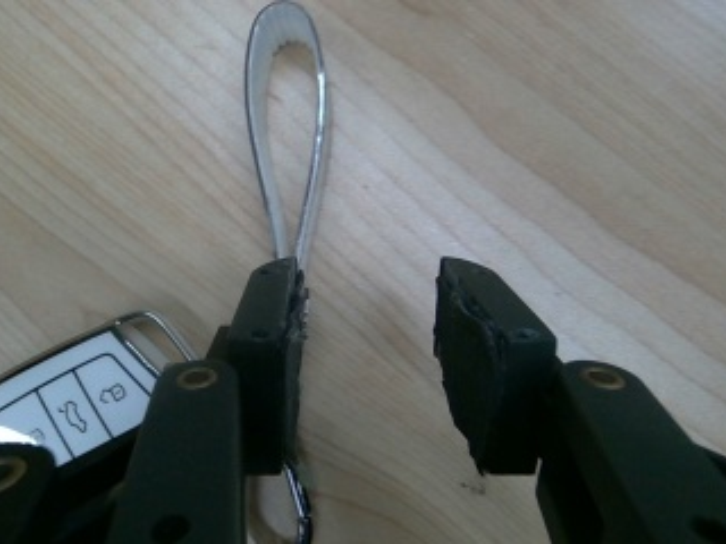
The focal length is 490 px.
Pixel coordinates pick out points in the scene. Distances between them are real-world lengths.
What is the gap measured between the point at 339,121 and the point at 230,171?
0.034 m

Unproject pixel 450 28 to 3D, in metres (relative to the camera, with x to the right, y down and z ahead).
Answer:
(0.025, -0.071, 0.144)

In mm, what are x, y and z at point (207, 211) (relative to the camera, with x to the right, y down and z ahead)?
(-44, -17, 135)

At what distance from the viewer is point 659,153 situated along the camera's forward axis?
144mm

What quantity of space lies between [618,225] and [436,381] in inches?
2.63

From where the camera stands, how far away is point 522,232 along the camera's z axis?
5.50 inches

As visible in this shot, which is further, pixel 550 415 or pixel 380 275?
pixel 380 275

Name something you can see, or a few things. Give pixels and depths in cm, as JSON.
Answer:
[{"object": "car key", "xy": [44, 411], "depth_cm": 11.7}]

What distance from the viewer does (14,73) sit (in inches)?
5.35

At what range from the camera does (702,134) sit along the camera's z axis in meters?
0.145

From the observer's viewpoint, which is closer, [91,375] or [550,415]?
[550,415]

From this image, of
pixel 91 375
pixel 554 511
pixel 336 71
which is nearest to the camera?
pixel 554 511

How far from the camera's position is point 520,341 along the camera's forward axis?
0.074 metres

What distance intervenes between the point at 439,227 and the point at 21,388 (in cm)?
11.6

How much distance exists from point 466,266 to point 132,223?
0.093 metres

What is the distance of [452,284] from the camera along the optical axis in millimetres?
94

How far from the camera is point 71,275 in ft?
0.432

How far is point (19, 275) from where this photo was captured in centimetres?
13.1
